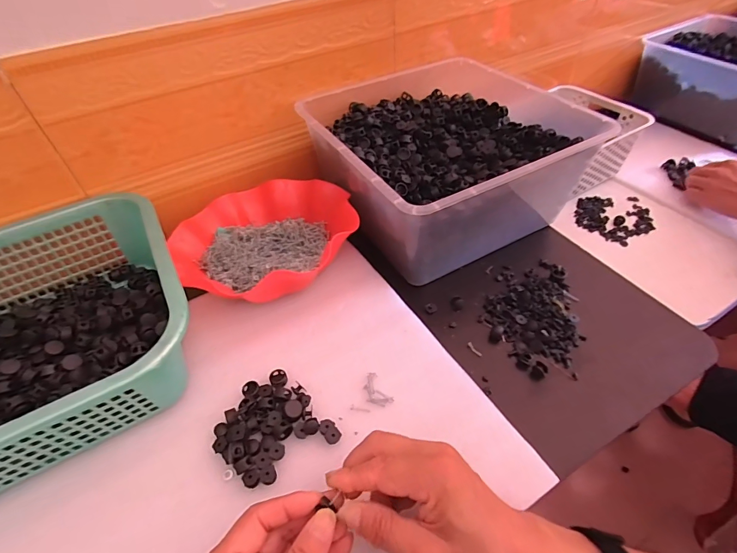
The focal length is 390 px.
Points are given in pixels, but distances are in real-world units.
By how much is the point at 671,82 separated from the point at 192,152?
1019 millimetres

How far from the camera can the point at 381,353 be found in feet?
1.351

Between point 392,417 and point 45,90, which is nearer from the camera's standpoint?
point 392,417

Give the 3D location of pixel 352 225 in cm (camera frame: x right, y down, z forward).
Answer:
(-1.8, -5.8, 45.3)

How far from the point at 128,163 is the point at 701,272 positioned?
84.7 cm

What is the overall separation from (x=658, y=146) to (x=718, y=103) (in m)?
0.138

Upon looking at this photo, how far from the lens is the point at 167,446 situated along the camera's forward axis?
1.180 feet

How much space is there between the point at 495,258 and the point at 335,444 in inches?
12.26

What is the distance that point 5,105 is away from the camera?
398 mm

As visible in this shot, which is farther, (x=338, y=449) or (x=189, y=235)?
(x=189, y=235)

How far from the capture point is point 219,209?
549mm

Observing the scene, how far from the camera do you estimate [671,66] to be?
0.896 m

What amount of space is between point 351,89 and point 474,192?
0.289 metres

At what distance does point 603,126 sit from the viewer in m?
0.476

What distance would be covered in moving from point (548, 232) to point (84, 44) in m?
0.589

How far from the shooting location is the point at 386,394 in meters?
0.382

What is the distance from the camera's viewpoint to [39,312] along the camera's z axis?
451mm

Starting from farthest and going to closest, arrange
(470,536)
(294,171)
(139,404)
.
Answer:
(294,171), (139,404), (470,536)

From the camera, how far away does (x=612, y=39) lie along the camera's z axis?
92.9cm

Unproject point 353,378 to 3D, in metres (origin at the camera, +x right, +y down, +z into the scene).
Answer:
(-0.015, 0.102, 0.396)

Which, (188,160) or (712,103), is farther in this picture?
(712,103)

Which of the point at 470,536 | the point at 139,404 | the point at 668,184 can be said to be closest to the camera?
the point at 470,536

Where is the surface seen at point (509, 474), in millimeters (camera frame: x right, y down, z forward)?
(119, 167, 333)
